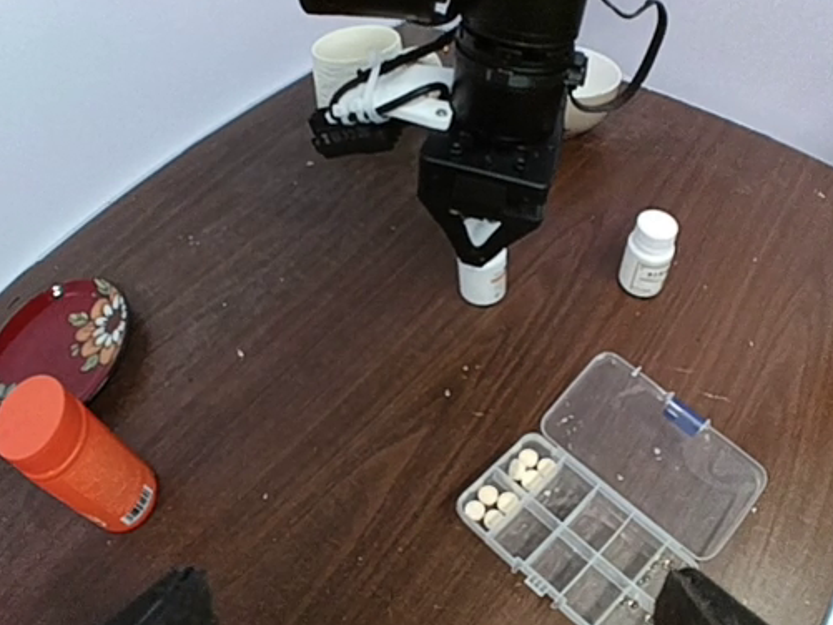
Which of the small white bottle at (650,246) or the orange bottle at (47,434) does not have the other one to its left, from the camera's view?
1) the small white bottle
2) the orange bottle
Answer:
2)
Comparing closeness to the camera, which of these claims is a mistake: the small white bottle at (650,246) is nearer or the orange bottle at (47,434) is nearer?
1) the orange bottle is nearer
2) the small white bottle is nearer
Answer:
2)
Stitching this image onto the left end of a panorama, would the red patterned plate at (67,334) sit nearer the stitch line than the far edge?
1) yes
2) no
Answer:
2)
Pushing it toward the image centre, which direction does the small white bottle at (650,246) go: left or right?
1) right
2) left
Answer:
2)
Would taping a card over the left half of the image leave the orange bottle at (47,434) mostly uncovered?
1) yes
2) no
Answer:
2)
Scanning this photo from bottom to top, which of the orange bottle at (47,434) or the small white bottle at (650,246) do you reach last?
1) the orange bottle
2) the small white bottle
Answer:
2)
